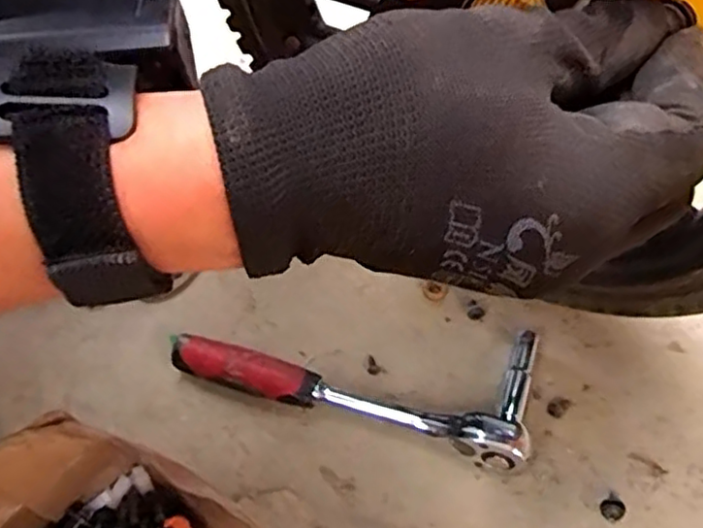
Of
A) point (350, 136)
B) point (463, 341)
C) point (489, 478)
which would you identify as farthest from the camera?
point (463, 341)

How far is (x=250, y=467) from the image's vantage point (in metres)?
0.44

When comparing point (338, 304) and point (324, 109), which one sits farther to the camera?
point (338, 304)

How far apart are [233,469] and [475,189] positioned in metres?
0.34

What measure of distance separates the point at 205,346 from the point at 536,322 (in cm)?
24.2

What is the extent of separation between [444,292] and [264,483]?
0.19 meters

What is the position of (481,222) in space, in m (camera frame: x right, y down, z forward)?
(0.031, -0.010, 0.157)

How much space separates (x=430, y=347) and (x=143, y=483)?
0.21 m

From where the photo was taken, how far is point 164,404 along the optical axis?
0.47 meters

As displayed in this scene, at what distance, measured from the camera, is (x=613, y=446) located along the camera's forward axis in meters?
0.43

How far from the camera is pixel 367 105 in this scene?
0.511 feet

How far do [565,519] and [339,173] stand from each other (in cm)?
34.3

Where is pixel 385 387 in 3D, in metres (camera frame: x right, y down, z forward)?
(0.025, 0.089, 0.472)

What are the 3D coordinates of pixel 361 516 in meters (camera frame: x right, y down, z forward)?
(0.006, 0.160, 0.418)

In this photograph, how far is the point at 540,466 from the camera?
1.414ft

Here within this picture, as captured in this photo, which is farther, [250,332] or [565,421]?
[250,332]

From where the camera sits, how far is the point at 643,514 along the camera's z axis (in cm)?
40.9

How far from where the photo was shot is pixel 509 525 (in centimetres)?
41.1

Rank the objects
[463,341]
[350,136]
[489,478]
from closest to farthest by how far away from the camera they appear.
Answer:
[350,136] < [489,478] < [463,341]

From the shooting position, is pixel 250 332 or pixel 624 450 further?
pixel 250 332

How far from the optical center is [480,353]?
0.48 m

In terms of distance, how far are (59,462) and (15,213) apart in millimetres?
270

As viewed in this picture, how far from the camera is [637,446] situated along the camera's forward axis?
1.417ft
